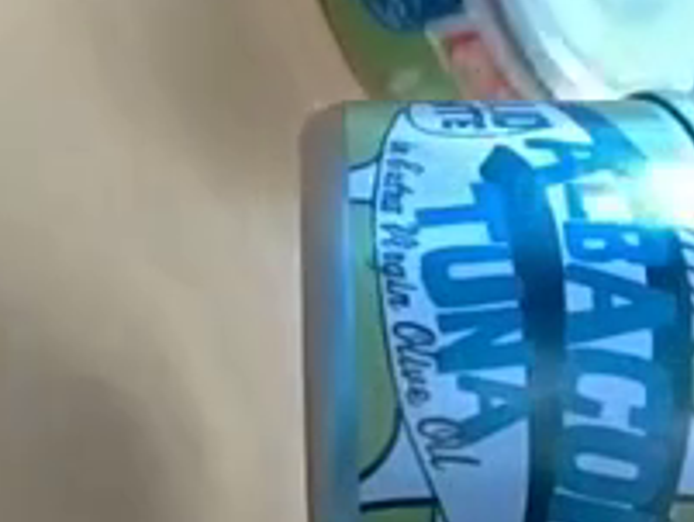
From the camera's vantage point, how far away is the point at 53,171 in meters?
0.189

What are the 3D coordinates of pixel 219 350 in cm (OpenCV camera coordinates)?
(-2.3, 1.7, 20.6)

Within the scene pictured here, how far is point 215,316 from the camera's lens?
0.206m

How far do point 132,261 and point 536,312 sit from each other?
129mm

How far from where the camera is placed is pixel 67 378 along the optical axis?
0.187 m

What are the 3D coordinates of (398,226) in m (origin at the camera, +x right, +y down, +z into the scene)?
(0.004, -0.002, 0.082)

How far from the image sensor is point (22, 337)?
0.183 metres

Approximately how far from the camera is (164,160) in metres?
0.203

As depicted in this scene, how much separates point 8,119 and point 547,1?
86mm

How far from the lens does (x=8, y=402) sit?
7.13 inches

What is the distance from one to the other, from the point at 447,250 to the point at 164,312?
125 millimetres

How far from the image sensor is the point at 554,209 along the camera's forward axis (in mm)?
82

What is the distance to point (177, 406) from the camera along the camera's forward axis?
0.199 meters

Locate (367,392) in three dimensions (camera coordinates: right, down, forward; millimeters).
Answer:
(1, 9, 75)

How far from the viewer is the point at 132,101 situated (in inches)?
7.85

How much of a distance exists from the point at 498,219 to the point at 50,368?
0.397ft

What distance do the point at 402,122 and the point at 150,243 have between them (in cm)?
11.5
